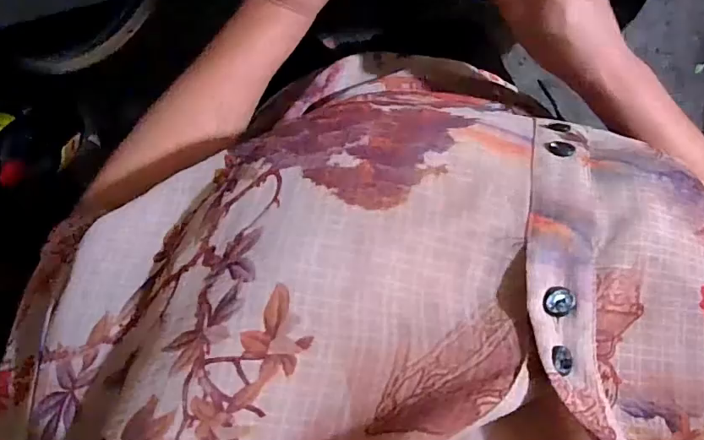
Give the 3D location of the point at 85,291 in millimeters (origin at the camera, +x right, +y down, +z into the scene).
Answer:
(-108, 32, 188)

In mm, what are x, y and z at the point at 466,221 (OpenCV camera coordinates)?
(42, 1, 187)

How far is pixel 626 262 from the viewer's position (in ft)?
0.57

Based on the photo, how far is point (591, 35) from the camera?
290 millimetres

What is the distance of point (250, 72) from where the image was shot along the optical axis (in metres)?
0.35

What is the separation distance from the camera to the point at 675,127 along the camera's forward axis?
29.1 cm

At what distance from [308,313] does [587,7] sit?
0.858 ft

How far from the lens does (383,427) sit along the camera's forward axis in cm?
15.2

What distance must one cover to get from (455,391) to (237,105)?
265 millimetres

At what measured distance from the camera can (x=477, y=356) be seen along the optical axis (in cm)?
16.4

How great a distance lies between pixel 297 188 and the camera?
0.635 ft

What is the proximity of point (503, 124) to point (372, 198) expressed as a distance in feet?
0.27

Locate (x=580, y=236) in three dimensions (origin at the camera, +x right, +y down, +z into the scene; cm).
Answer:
(8.4, 0.8, 18.0)

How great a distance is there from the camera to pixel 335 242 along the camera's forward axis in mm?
181

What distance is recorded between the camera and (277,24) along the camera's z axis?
0.35m
